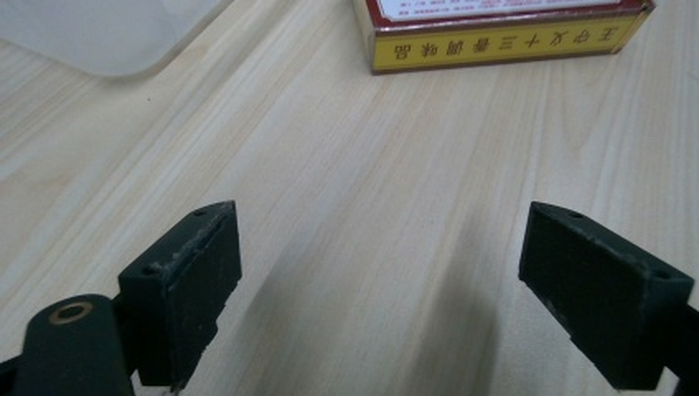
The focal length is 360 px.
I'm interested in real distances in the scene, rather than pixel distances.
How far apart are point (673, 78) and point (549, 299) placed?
0.491 feet

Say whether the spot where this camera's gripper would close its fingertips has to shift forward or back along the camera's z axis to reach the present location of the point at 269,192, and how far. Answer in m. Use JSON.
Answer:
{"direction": "forward", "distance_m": 0.019}

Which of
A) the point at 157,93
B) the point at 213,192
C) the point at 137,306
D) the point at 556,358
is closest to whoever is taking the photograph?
the point at 137,306

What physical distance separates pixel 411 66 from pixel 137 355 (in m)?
0.145

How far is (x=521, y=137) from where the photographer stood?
0.145 meters

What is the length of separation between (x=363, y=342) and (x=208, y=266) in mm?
55

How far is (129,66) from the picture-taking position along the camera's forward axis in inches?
6.19

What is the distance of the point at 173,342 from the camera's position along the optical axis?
6.3cm

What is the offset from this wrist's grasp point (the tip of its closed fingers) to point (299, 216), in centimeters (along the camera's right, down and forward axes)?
(-2.8, -0.1, 1.4)

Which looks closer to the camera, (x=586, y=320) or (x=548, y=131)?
(x=586, y=320)

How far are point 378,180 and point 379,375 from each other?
66 millimetres

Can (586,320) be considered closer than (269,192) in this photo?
Yes

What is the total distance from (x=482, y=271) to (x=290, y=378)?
69 millimetres

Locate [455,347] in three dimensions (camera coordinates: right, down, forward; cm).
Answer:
(3.2, 4.5, 10.7)

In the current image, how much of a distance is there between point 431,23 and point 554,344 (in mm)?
124

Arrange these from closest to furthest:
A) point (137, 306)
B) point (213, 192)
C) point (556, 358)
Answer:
point (137, 306)
point (556, 358)
point (213, 192)

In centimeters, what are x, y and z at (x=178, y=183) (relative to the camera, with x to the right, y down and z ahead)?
(-6.4, -0.5, 13.3)

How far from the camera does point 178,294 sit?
0.064m

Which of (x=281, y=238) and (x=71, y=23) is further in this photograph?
(x=71, y=23)

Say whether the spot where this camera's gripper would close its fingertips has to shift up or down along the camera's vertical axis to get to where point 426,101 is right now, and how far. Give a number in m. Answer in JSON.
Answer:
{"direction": "up", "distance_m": 0.049}

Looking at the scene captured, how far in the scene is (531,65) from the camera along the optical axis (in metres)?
0.165

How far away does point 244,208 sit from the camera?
129 millimetres

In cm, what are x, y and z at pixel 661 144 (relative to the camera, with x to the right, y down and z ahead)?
(12.7, -2.2, 14.4)

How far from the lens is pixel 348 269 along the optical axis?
0.389ft

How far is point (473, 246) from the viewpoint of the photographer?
123mm

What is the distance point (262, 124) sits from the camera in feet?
0.482

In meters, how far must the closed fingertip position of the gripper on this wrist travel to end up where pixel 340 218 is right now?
0.019
